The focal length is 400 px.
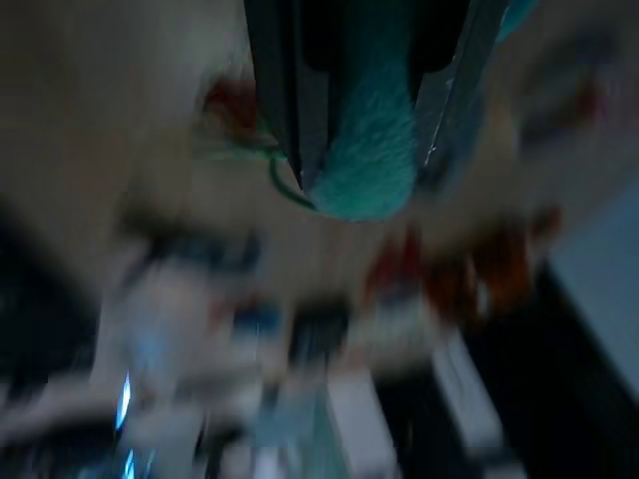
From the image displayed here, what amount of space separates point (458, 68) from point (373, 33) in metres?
0.02

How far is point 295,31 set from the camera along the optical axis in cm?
6.4

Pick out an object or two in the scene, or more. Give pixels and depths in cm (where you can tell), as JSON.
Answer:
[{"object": "pom-pom", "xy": [364, 130], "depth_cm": 8.0}, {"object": "red tag", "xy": [231, 99]}]

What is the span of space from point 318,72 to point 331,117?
0.040ft

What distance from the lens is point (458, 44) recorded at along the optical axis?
2.54 inches

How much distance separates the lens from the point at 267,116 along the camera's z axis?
0.287 ft

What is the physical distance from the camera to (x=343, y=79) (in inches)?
2.82

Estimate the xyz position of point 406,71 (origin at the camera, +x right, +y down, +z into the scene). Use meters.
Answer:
(0.015, -0.031, 0.069)

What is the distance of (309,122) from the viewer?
78mm

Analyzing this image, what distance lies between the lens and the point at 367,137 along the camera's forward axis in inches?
3.19

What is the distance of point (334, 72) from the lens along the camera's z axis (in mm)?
71

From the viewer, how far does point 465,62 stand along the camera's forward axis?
0.225ft

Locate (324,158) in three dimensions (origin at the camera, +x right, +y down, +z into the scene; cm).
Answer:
(0.1, -2.0, 9.0)
